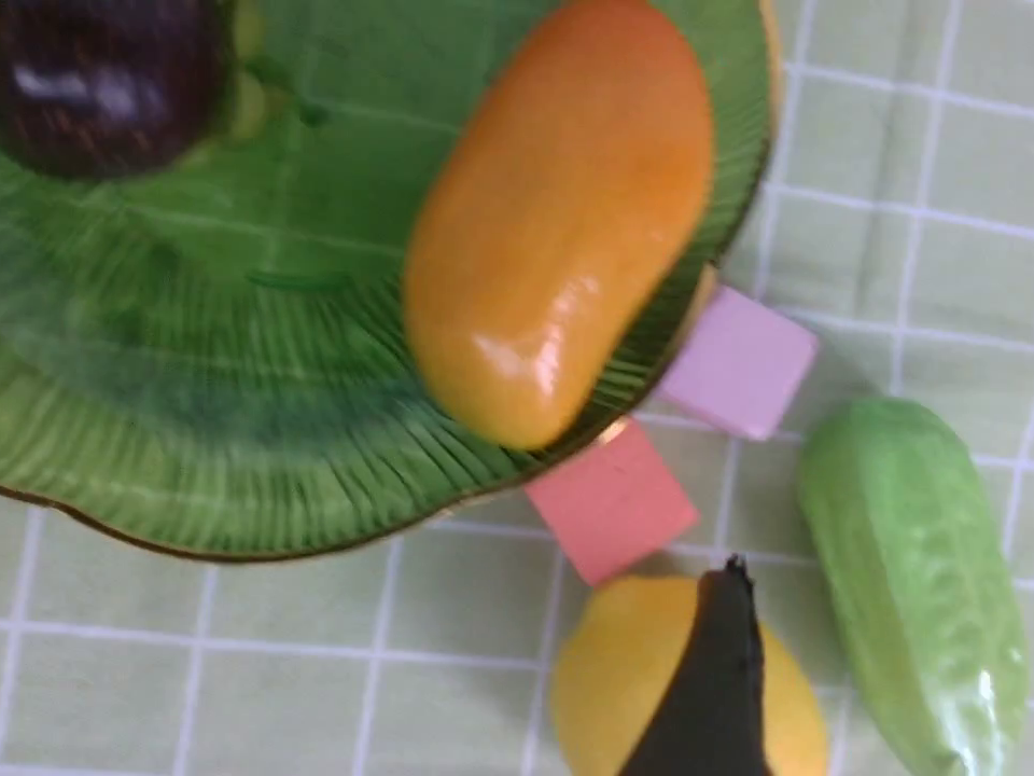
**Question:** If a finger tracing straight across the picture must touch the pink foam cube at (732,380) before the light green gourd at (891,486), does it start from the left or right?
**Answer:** left

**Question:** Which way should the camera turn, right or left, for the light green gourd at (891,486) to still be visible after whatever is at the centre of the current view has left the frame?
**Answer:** right

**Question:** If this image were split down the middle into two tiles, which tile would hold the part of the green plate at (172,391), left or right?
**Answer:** left

